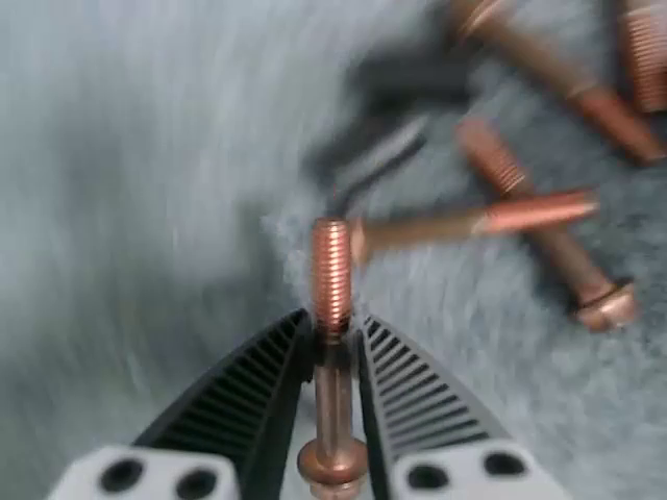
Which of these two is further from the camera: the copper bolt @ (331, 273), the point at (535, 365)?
point at (535, 365)
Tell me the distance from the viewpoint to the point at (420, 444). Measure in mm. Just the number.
82
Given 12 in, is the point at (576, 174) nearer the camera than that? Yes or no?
yes
